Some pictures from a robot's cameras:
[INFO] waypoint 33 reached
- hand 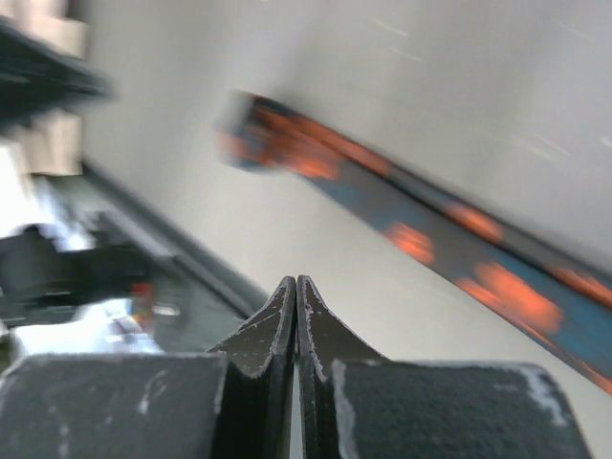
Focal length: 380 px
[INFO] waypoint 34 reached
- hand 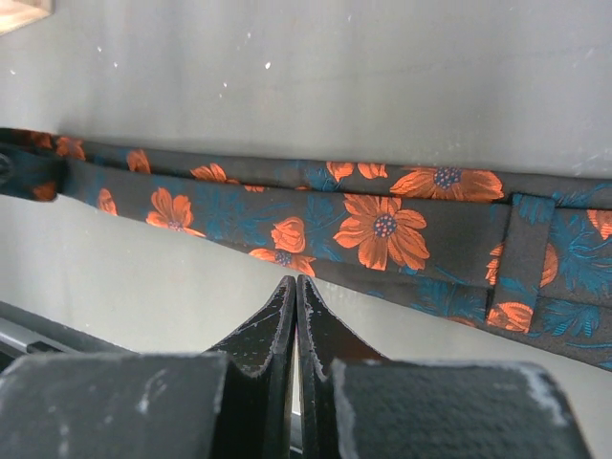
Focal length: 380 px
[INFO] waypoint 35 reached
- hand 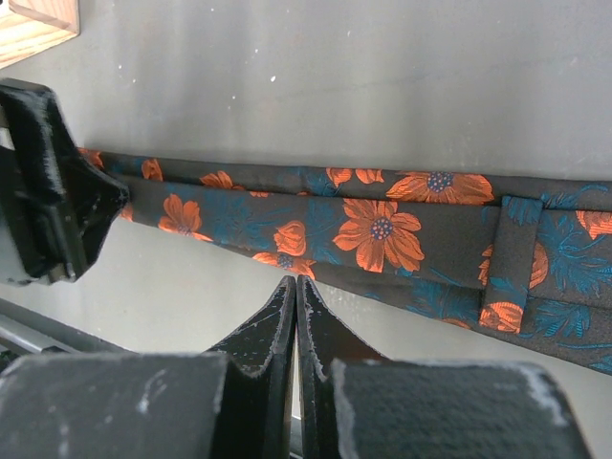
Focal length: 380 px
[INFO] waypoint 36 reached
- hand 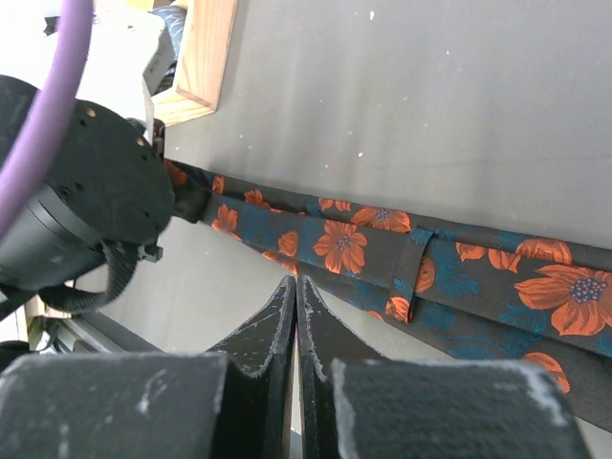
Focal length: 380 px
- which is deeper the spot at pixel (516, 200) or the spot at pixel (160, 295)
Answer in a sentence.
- Checking the spot at pixel (516, 200) against the spot at pixel (160, 295), the farther from the camera turns out to be the spot at pixel (160, 295).
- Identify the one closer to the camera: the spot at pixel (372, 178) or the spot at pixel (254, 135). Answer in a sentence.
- When the spot at pixel (372, 178) and the spot at pixel (254, 135) are compared by distance to the camera, the closer is the spot at pixel (372, 178).
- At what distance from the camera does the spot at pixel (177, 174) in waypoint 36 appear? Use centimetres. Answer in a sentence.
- The spot at pixel (177, 174) in waypoint 36 is at a depth of 34.7 cm.
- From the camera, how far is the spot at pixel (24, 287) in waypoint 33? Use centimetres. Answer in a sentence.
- The z-distance from the camera to the spot at pixel (24, 287) in waypoint 33 is 32.5 cm.
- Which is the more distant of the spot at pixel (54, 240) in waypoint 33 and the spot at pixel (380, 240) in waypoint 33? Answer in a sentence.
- From the camera's viewpoint, the farther of the spot at pixel (54, 240) in waypoint 33 and the spot at pixel (380, 240) in waypoint 33 is the spot at pixel (54, 240) in waypoint 33.
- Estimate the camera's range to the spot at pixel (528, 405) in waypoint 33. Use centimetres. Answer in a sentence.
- The distance from the camera to the spot at pixel (528, 405) in waypoint 33 is 3.1 cm.
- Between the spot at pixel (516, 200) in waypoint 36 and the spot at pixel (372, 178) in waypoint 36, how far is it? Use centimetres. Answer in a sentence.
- The distance from the spot at pixel (372, 178) in waypoint 36 to the spot at pixel (516, 200) in waypoint 36 is 8.9 cm.
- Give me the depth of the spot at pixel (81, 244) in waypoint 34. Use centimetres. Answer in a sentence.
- Judging by eye, the spot at pixel (81, 244) in waypoint 34 is 30.8 cm from the camera.
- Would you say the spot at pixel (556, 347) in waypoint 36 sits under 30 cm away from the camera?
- Yes.
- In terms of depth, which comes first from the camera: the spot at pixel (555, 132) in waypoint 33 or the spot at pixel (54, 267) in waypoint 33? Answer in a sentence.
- Of the two, the spot at pixel (555, 132) in waypoint 33 and the spot at pixel (54, 267) in waypoint 33, the one nearest the camera is the spot at pixel (555, 132) in waypoint 33.
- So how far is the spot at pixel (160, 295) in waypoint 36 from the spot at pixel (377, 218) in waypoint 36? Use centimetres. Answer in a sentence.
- Going straight from the spot at pixel (160, 295) in waypoint 36 to the spot at pixel (377, 218) in waypoint 36 covers 29.0 cm.
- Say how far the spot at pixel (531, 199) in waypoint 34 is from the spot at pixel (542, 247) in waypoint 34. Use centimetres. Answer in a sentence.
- A string stretched from the spot at pixel (531, 199) in waypoint 34 to the spot at pixel (542, 247) in waypoint 34 would measure 1.7 cm.
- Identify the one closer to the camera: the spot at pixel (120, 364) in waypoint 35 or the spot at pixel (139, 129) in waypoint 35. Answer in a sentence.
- Of the spot at pixel (139, 129) in waypoint 35 and the spot at pixel (120, 364) in waypoint 35, the one nearer the lens is the spot at pixel (120, 364) in waypoint 35.
